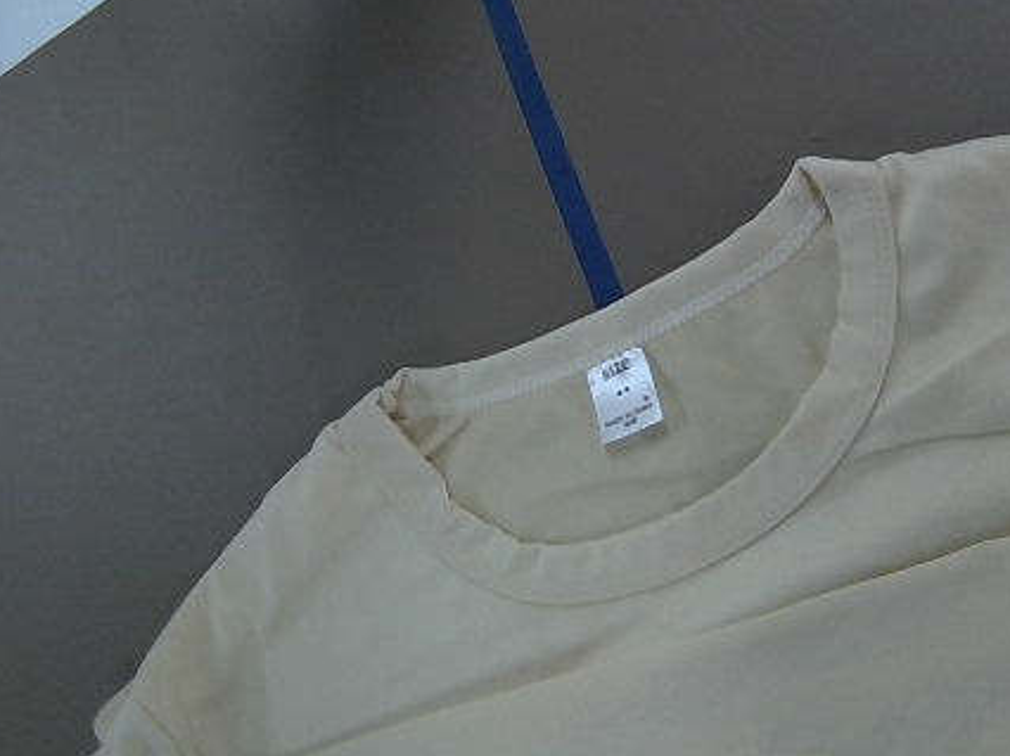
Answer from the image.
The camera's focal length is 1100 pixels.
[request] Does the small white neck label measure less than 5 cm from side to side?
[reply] Yes.
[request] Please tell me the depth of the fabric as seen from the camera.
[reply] Estimated at 28.6 cm.
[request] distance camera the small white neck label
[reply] Roughly 33.1 cm from the viewpoint.
